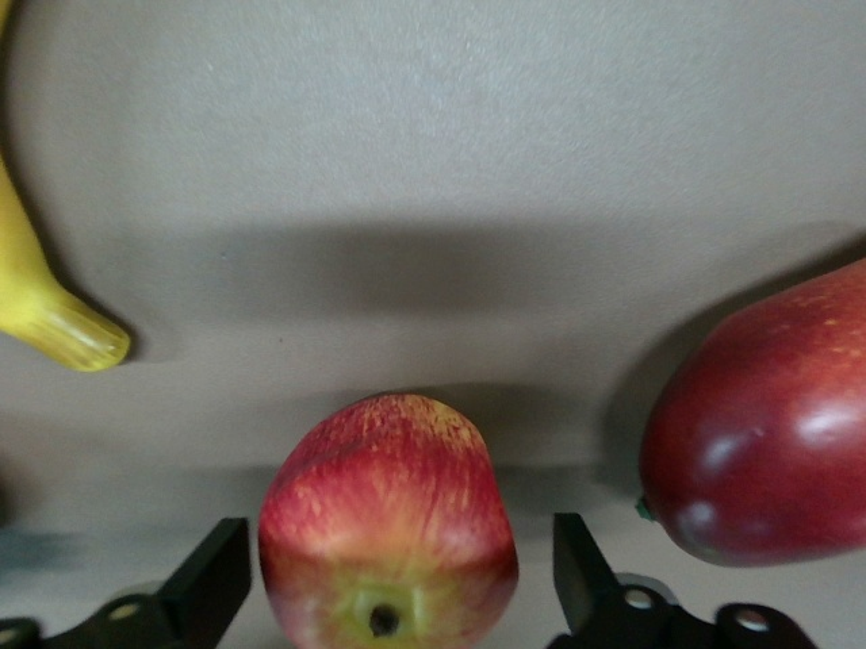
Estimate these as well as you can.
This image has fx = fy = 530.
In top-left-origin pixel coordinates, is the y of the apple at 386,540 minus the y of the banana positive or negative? positive
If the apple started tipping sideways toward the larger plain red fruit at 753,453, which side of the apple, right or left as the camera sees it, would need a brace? right
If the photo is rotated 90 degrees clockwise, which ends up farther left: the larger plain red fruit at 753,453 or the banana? the larger plain red fruit
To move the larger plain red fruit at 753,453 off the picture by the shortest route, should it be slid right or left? right
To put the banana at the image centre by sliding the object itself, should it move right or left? right
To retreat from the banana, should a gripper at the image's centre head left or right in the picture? right
